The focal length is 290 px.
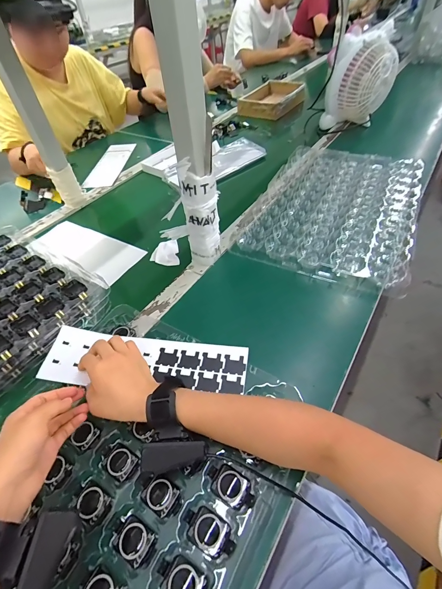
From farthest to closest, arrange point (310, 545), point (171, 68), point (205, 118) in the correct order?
point (310, 545) → point (205, 118) → point (171, 68)

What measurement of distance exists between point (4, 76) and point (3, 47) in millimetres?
47

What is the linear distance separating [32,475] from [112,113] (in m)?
1.267

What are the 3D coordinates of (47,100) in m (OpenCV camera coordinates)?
(-0.571, -0.640, 0.944)

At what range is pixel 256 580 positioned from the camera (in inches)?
11.07

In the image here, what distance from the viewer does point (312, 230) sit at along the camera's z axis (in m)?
0.608

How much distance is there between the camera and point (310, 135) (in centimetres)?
107.0

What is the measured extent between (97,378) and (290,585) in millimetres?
432

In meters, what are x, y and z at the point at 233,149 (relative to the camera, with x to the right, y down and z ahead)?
(0.040, -0.460, 0.910)

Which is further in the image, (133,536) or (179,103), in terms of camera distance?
(179,103)

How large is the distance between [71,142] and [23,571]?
3.931ft

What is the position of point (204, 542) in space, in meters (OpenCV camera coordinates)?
(-0.017, 0.253, 0.293)

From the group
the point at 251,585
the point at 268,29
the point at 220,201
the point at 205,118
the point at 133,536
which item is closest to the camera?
the point at 251,585

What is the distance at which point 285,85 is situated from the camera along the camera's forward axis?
1.202 meters

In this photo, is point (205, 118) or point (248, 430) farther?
point (205, 118)

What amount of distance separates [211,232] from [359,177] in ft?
1.490

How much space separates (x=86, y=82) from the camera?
103.6cm

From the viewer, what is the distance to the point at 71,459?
349 millimetres

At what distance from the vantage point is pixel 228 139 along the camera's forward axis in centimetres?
103.8

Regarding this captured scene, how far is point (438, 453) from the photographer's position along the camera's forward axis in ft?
3.505

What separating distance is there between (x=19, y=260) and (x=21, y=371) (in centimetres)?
23.6

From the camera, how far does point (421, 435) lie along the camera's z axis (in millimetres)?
1097

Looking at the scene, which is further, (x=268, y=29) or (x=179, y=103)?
(x=268, y=29)
